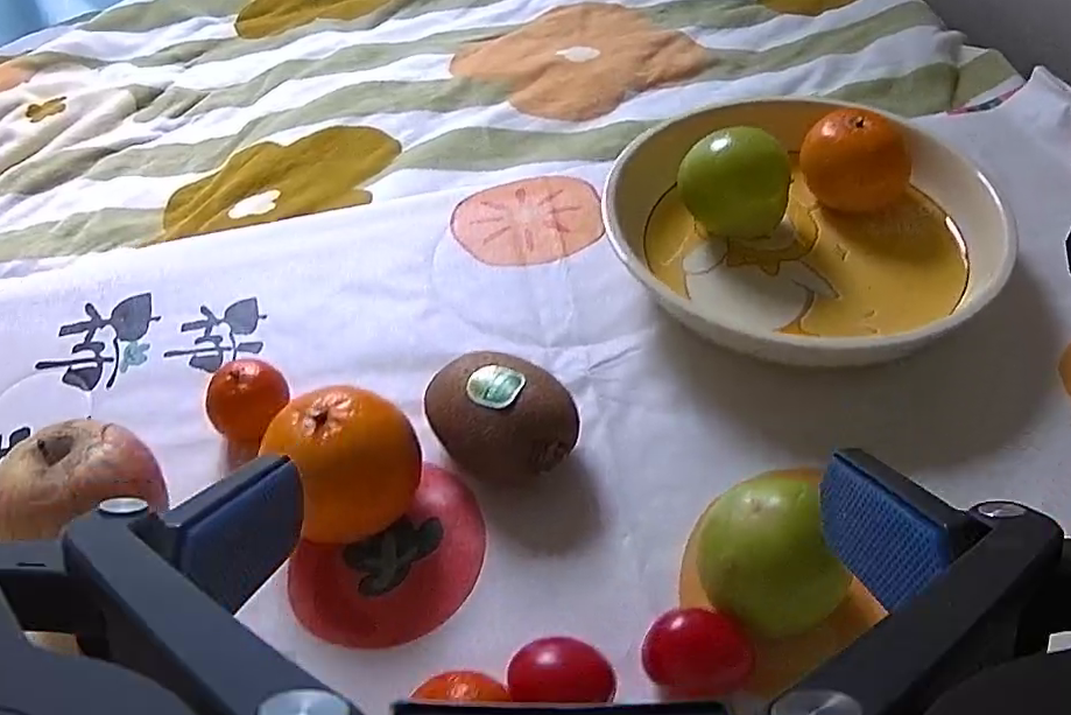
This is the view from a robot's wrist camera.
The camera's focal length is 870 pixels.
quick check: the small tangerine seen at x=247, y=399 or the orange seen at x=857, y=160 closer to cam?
The small tangerine, I think.
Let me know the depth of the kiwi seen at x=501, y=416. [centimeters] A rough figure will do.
Looks like 31 centimeters.
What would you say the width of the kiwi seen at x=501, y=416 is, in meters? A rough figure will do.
Roughly 0.05 meters.
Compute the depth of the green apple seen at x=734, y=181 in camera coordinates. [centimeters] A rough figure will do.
Approximately 40 centimeters.
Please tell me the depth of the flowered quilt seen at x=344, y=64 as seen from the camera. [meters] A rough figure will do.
It's roughly 1.04 meters from the lens.
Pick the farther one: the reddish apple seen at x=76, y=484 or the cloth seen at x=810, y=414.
It's the cloth.
